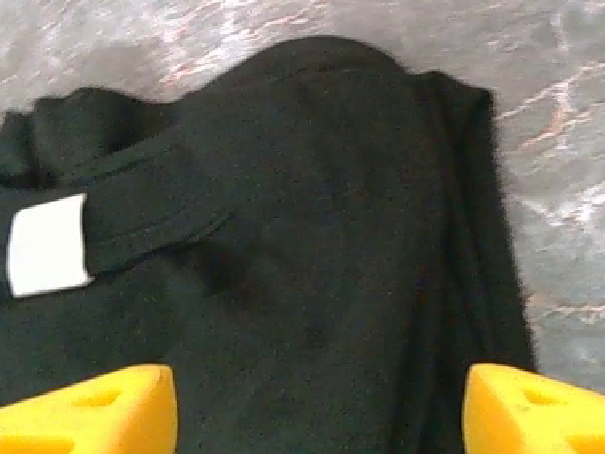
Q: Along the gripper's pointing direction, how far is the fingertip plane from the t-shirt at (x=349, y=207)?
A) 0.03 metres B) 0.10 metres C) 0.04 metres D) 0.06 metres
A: D
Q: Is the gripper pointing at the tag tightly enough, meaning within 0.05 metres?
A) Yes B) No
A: B
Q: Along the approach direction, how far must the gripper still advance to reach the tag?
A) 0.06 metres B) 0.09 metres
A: B
